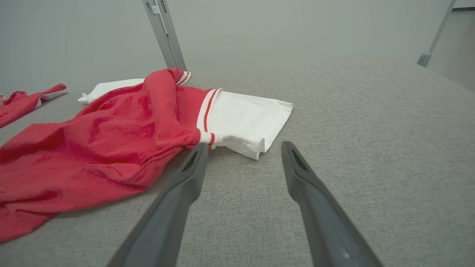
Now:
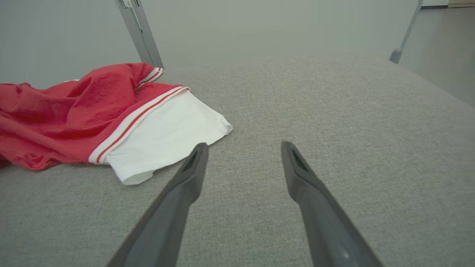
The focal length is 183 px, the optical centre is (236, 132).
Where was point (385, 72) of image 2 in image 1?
[419, 78]
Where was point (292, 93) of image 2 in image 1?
[323, 98]
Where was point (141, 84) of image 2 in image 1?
[175, 88]
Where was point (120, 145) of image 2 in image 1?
hidden
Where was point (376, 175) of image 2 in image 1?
[418, 184]
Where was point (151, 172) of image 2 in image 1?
hidden
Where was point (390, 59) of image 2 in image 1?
[418, 63]
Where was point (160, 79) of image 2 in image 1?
[188, 83]
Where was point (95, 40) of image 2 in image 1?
[124, 45]
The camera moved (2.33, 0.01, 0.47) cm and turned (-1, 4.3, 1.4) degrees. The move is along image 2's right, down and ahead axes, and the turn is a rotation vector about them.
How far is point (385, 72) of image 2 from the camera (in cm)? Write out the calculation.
Match in image 1: (419, 78)
Lens distortion: too large to triangulate
Depth by eye ≈ 31.3 cm
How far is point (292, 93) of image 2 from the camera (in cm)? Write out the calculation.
Match in image 1: (323, 98)
Lens distortion: small
With the camera's turn undone = (323, 98) rotated by (1, -4.3, -1.4) degrees = (306, 94)
Shift in x = 306 - 292 = 14 px
Pixels from centre = 306 - 236 = 70 px
Depth = (focal length * move right - pixels from centre * move ahead) / shift = (183 * 2.33 - 70 * 0.47) / 14 = (426.39 - 32.9) / 14 = 393.49 / 14 = 28.1 cm
